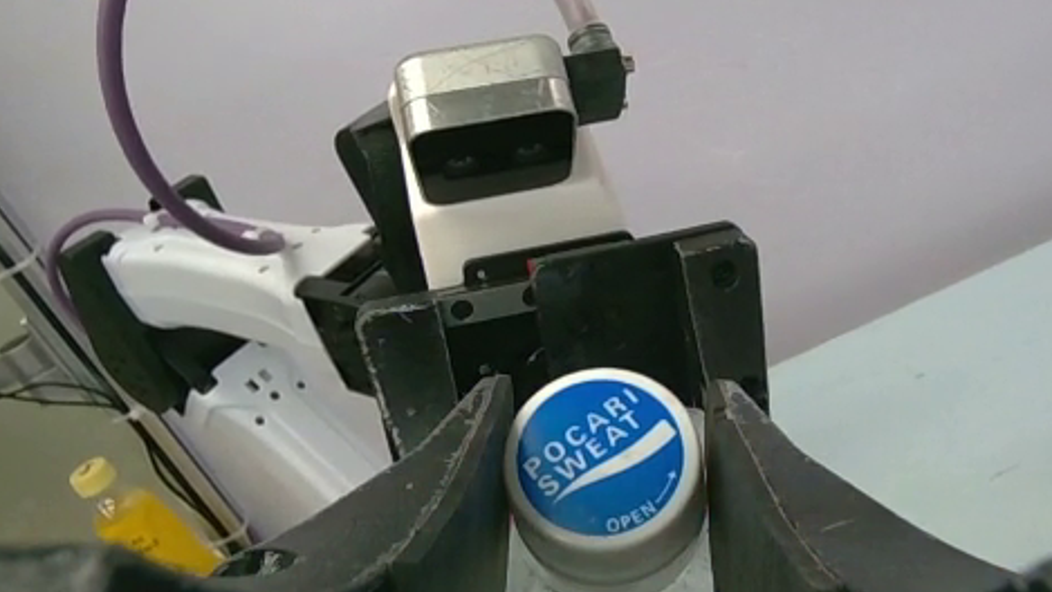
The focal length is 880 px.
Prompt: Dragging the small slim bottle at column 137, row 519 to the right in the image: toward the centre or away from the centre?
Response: Toward the centre.

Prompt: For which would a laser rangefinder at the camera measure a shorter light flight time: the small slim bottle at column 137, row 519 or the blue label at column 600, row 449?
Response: The blue label.

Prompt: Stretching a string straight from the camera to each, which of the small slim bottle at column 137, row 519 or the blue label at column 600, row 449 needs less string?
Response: The blue label.

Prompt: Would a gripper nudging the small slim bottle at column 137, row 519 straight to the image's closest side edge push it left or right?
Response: Left.

